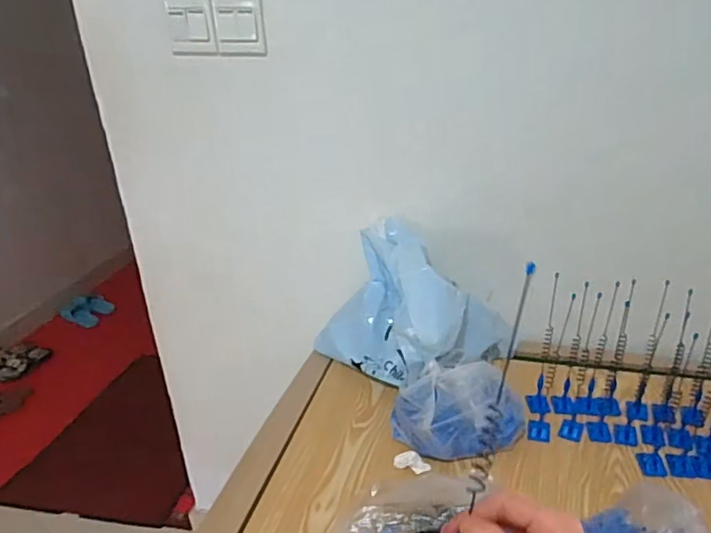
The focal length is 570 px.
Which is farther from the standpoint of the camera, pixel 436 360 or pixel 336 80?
pixel 336 80

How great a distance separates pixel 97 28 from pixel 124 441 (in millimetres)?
1516

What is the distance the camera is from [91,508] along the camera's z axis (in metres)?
2.032

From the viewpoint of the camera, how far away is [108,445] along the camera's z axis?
6.975 feet

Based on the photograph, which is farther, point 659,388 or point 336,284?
point 336,284

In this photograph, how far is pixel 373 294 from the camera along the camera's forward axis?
1075 millimetres

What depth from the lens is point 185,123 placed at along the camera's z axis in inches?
47.26

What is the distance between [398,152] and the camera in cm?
116.2

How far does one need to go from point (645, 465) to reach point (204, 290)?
1015mm

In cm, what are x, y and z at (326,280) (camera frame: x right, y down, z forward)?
(-6.3, 3.9, 134.3)

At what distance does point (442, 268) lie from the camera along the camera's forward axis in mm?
1212

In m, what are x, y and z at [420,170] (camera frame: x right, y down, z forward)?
(0.134, -0.186, 1.166)

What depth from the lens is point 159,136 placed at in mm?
1219

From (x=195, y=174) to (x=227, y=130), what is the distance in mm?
125

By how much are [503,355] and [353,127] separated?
0.523 meters

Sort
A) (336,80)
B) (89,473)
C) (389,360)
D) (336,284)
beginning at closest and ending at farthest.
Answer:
(389,360) < (336,80) < (336,284) < (89,473)

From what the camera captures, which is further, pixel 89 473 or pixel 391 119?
pixel 89 473

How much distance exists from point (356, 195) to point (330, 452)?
57.3 centimetres

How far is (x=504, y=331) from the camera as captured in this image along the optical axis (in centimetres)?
104.5

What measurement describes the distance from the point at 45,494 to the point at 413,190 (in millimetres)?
1779

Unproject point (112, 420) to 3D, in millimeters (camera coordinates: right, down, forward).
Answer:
(-902, 584, 2163)

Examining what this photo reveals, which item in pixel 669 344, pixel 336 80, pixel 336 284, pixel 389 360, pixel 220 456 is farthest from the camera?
pixel 220 456

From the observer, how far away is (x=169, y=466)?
6.925 ft
